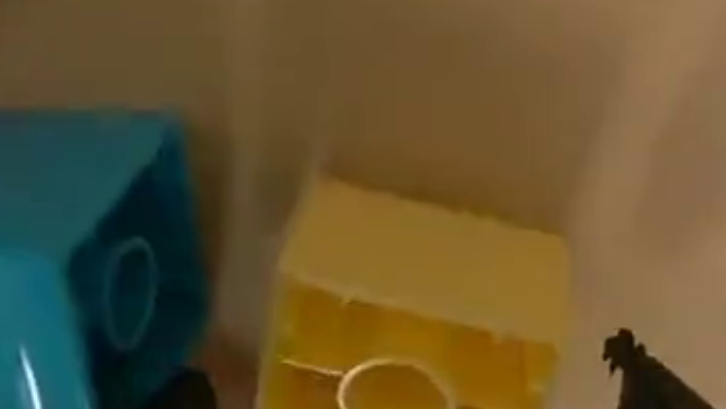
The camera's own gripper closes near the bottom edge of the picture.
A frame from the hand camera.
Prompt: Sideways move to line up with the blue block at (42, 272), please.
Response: My estimate is 3.8 cm left.

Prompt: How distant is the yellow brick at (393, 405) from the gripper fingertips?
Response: 0.3 cm, roughly.

